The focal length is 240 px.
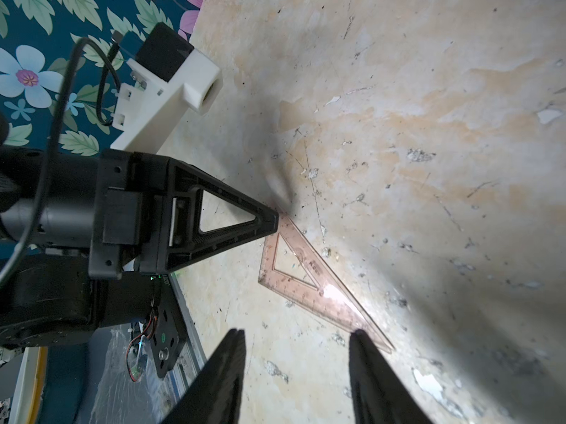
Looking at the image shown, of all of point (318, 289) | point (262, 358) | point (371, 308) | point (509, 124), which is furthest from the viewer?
point (262, 358)

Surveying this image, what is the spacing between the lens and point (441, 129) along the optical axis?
12.8 cm

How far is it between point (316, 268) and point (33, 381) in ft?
2.250

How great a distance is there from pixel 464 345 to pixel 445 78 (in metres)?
0.130

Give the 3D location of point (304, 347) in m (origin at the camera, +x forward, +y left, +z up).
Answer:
(0.172, -0.016, -0.090)

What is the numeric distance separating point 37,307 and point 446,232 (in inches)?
13.41

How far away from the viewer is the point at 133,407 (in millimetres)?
358

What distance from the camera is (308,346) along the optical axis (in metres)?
0.170

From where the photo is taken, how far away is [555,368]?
0.300ft

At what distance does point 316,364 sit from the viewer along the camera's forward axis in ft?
0.538

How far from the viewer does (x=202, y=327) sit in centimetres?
26.7

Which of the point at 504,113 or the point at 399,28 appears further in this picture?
the point at 399,28

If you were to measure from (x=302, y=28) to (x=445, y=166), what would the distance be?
175 mm

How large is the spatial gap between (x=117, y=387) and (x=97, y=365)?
5.42 inches

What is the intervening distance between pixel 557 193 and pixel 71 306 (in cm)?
38.0

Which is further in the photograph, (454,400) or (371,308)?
(371,308)

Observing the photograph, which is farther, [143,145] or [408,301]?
[143,145]

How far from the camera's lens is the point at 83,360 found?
0.577m

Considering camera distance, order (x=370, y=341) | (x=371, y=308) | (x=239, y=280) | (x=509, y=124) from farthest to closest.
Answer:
1. (x=239, y=280)
2. (x=371, y=308)
3. (x=509, y=124)
4. (x=370, y=341)

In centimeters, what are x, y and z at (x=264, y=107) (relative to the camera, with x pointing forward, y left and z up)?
(23.9, 1.8, 9.9)

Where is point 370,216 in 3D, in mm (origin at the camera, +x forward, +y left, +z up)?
(150, -56, -3)

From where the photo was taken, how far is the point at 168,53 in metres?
0.146

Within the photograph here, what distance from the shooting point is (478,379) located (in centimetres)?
10.7
